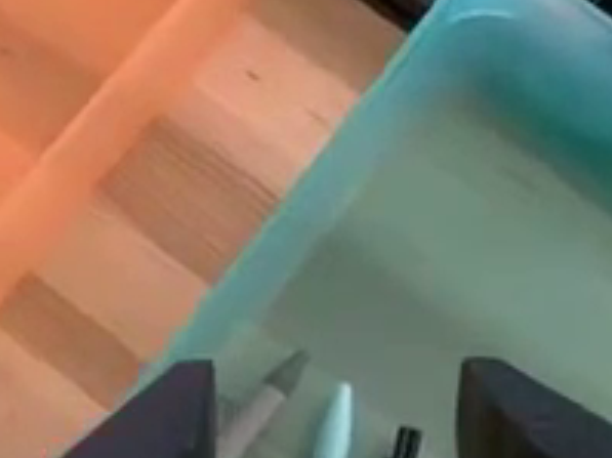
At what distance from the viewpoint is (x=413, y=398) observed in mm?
277

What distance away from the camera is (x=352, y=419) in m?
0.274

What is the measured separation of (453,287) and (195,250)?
74 mm

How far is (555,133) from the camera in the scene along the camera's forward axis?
11.43 inches

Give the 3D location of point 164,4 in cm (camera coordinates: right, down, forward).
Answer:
(-4.3, -6.7, 29.6)

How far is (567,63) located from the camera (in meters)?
0.260

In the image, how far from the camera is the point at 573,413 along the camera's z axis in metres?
0.091

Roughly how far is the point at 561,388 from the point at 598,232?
0.155 ft

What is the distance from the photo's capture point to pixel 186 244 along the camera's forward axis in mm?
281

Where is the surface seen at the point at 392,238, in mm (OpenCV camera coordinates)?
(24, 3, 287)

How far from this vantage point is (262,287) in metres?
0.278

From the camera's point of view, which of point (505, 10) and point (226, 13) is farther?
point (226, 13)

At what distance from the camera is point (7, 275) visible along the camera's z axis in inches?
10.06

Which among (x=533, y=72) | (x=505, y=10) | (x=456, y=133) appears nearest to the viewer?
(x=505, y=10)

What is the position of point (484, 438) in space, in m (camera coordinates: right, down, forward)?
(0.017, 0.020, 0.097)

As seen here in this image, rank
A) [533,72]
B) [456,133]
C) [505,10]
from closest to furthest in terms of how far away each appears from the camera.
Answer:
[505,10]
[533,72]
[456,133]

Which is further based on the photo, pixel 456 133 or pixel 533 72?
pixel 456 133

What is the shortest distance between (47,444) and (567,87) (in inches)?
6.65

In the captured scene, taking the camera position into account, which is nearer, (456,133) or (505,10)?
(505,10)

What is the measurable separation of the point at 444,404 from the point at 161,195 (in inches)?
3.88

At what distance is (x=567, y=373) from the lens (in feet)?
0.929
